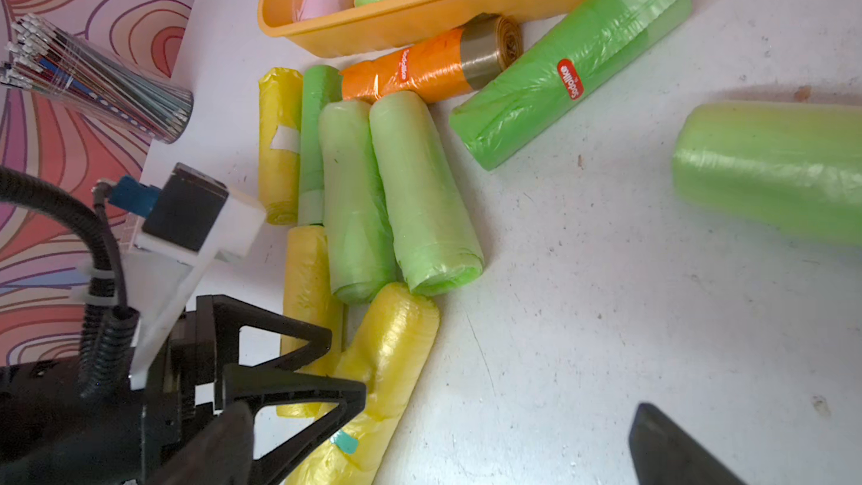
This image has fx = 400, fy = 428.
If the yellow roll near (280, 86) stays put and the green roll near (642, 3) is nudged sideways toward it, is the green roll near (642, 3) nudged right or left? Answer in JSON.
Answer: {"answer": "left"}
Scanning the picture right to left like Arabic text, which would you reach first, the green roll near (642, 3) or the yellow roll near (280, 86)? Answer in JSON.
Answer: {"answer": "the green roll"}
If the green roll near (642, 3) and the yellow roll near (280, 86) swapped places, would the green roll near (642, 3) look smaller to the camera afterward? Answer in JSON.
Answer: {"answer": "yes"}
